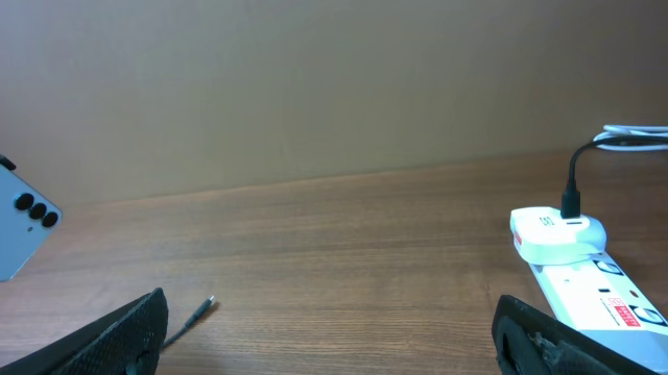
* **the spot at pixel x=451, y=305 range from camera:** 0.317 m
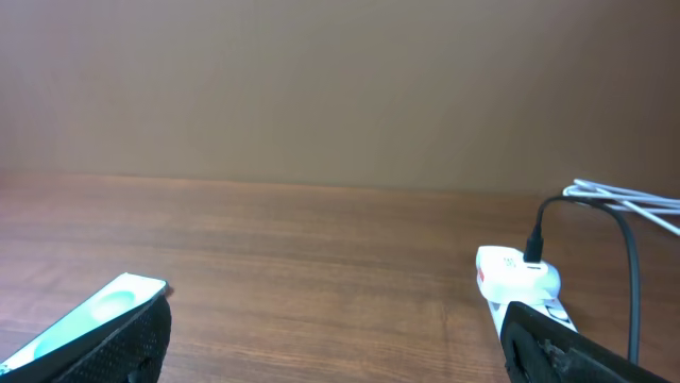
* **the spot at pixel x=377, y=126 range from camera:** 0.583 m
